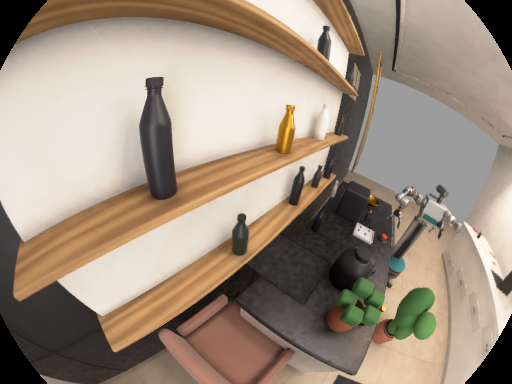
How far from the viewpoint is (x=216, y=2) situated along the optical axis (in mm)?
153

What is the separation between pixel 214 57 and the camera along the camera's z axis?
325 mm

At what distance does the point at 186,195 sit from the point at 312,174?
1.199 m

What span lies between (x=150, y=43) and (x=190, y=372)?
110.8 centimetres

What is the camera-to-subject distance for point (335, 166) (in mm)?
2682

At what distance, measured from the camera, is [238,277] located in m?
1.399

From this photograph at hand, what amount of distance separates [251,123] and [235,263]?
1.758 ft

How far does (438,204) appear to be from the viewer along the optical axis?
1132 millimetres

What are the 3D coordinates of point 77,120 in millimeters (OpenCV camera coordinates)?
(-323, -129, 166)

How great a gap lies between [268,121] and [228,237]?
525mm

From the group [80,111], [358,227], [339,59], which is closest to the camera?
[80,111]

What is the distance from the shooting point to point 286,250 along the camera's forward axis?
116.2 cm

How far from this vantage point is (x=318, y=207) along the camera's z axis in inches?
115.90

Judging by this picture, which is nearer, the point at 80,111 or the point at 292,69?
the point at 80,111

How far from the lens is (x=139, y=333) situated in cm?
32.3

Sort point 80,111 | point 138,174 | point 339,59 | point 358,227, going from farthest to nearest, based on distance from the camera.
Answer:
point 358,227 > point 339,59 > point 138,174 > point 80,111

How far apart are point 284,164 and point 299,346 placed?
2.915 feet

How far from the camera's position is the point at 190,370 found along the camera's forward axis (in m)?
0.409

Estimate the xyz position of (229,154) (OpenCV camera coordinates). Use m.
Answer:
(-0.085, -0.120, 0.535)

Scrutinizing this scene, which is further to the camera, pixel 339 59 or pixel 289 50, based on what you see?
pixel 339 59

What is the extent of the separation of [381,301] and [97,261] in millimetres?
1115

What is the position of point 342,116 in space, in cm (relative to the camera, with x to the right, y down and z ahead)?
(68.9, -60.1, 114.9)
